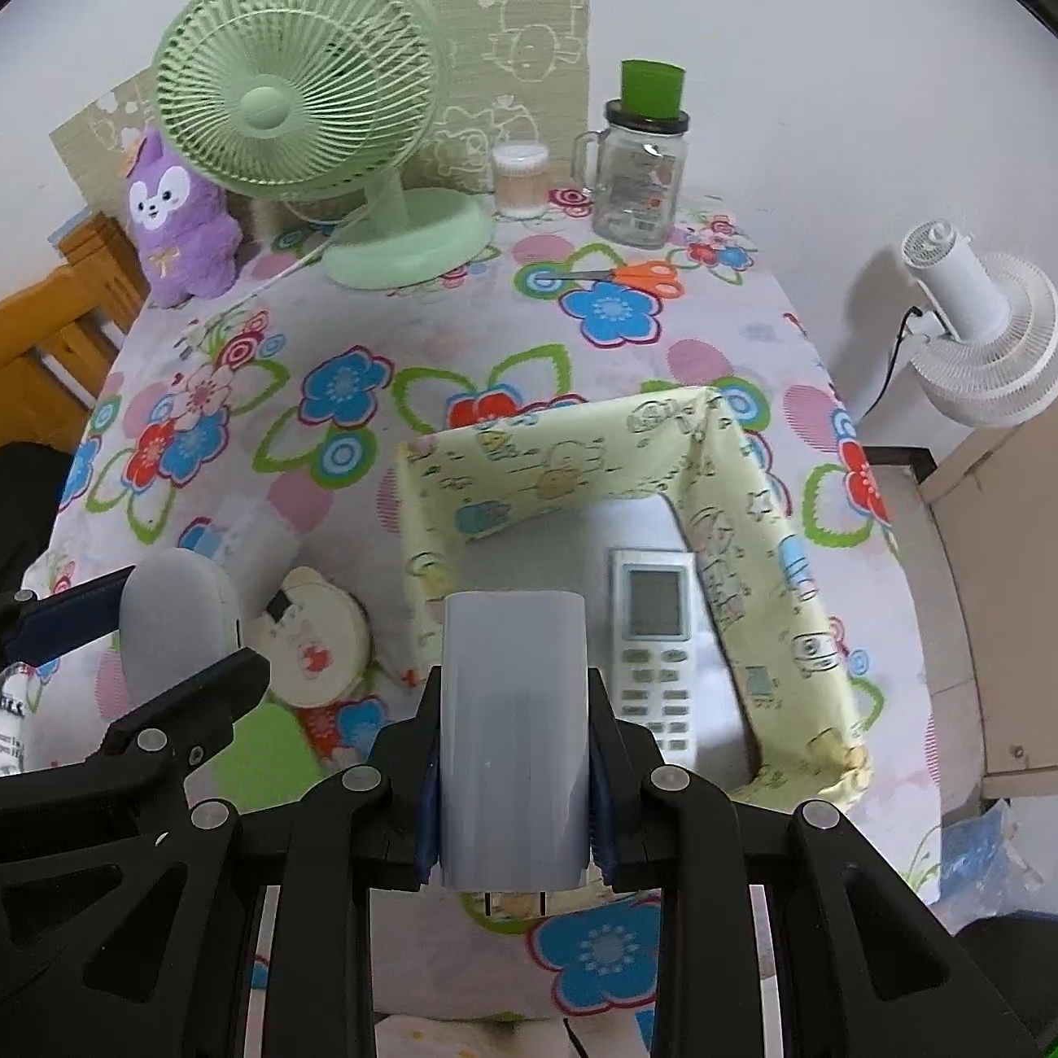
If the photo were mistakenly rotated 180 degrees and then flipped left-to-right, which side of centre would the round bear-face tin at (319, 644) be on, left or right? left
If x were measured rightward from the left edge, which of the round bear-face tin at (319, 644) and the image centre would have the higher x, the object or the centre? the centre
